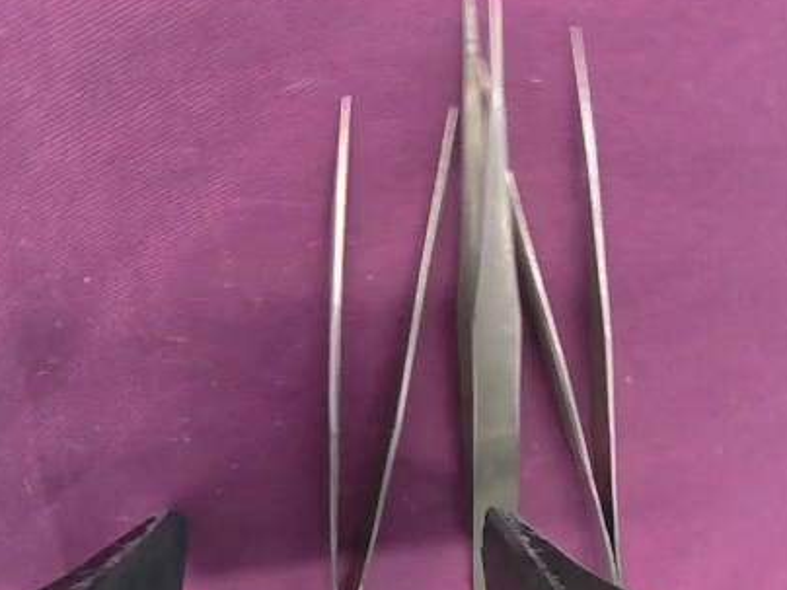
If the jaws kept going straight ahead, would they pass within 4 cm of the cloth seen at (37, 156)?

no

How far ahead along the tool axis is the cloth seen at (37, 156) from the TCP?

2.5 cm

